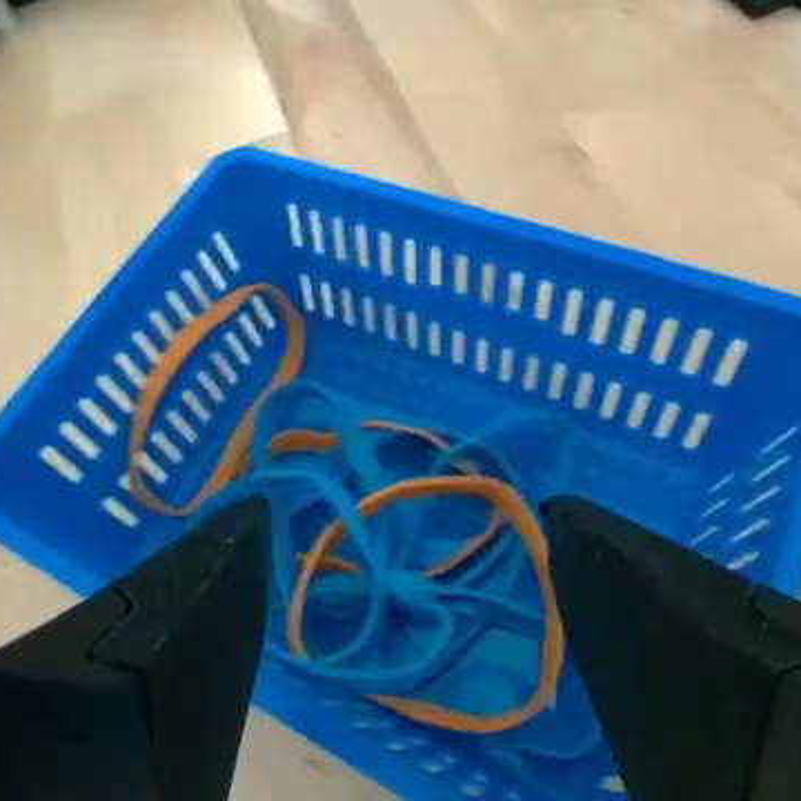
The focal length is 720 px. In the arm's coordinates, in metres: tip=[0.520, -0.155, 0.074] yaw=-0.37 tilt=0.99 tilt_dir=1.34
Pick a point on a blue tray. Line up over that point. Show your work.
Blue tray: at (483, 314)
Going straight down, the gripper lands at: (459, 668)
Gap right in the image ≈ 0.016 m
Gap up in the image ≈ 0.078 m
Image right, in the arm's axes = (cos(yaw), sin(yaw)) = (cos(-0.37), sin(-0.37)) = (0.932, -0.362)
Image up, in the arm's axes = (-sin(yaw), cos(yaw)) = (0.362, 0.932)
Move = gap right × image right + gap up × image up = 0.016 × (0.932, -0.362) + 0.078 × (0.362, 0.932) = (0.043, 0.067) m
Target = tip + move = (0.520, -0.155) + (0.043, 0.067) = (0.563, -0.088) m
Distance to move = √(0.043² + 0.067²) = 0.080 m
Already lined up (within 0.02 m)? 0.080 ≥ 0.02, so no
